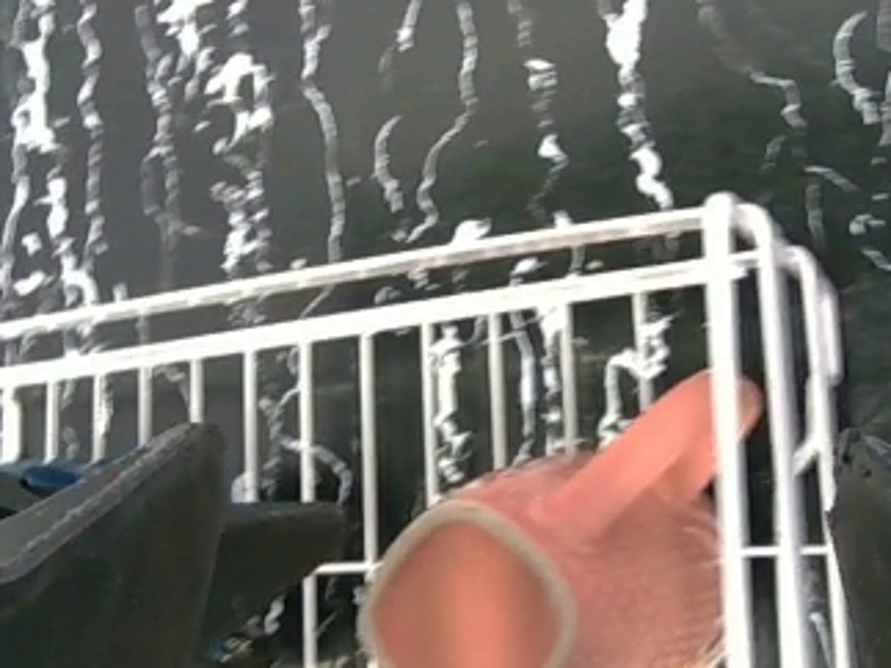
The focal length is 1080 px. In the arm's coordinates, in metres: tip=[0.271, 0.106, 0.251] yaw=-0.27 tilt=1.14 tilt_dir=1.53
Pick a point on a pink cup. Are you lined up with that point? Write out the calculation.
Pink cup: pixel (539, 614)
Where the gripper would land if it went straight down: (842, 519)
Offset right in the picture: about -0.039 m
Offset up in the picture: about -0.023 m
Picture right, in the arm's axes = (cos(yaw), sin(yaw)) = (cos(-0.27), sin(-0.27)) = (0.964, -0.267)
Picture up, in the arm's axes = (-sin(yaw), cos(yaw)) = (0.267, 0.964)
Move = offset right * picture right + offset up * picture up = -0.039 * (0.964, -0.267) + (-0.023) * (0.267, 0.964) = (-0.044, -0.012) m
Target = tip + move = (0.271, 0.106) + (-0.044, -0.012) = (0.227, 0.094) m
Distance to move = sqrt((-0.044)^2 + (-0.012)^2) = 0.046 m
Lined up (within 0.02 m)? 0.046 >= 0.02, so no
